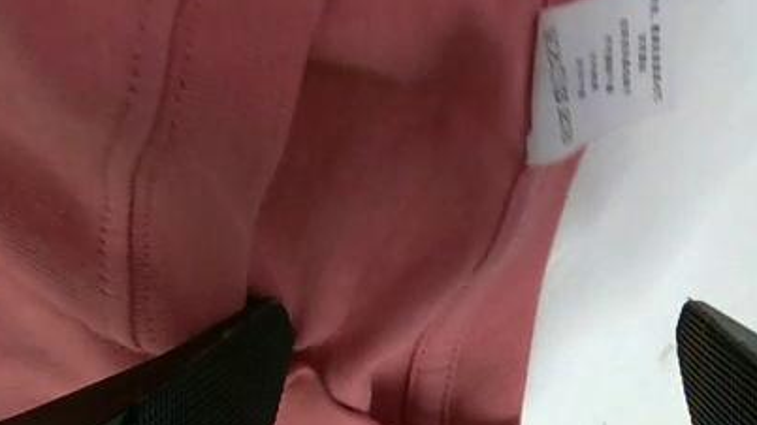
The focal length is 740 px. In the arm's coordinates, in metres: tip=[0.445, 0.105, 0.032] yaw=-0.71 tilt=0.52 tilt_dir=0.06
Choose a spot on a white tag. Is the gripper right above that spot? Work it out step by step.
White tag: pixel (603, 79)
Where the gripper would land: (465, 296)
Gap right in the image: about 0.031 m
Gap up in the image: about 0.042 m
Image right, in the arm's axes = (cos(yaw), sin(yaw)) = (cos(-0.71), sin(-0.71)) = (0.758, -0.652)
Image up, in the arm's axes = (-sin(yaw), cos(yaw)) = (0.652, 0.758)
Move = gap right * image right + gap up * image up = 0.031 * (0.758, -0.652) + 0.042 * (0.652, 0.758) = (0.051, 0.012) m
New position = tip + move = (0.445, 0.105) + (0.051, 0.012) = (0.496, 0.117) m
Length of the move = sqrt(0.051^2 + 0.012^2) = 0.052 m
Lined up (within 0.02 m)? 0.052 >= 0.02, so no
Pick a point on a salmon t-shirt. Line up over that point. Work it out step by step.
Salmon t-shirt: pixel (209, 19)
Where the gripper would land: (465, 296)
Gap right in the image: about -0.040 m
Gap up in the image: about 0.062 m
Image right, in the arm's axes = (cos(yaw), sin(yaw)) = (cos(-0.71), sin(-0.71)) = (0.758, -0.652)
Image up, in the arm's axes = (-sin(yaw), cos(yaw)) = (0.652, 0.758)
Move = gap right * image right + gap up * image up = -0.040 * (0.758, -0.652) + 0.062 * (0.652, 0.758) = (0.010, 0.073) m
New position = tip + move = (0.445, 0.105) + (0.010, 0.073) = (0.455, 0.178) m
Length of the move = sqrt(0.010^2 + 0.073^2) = 0.074 m
Lined up to begin with (within 0.02 m)? 0.074 >= 0.02, so no
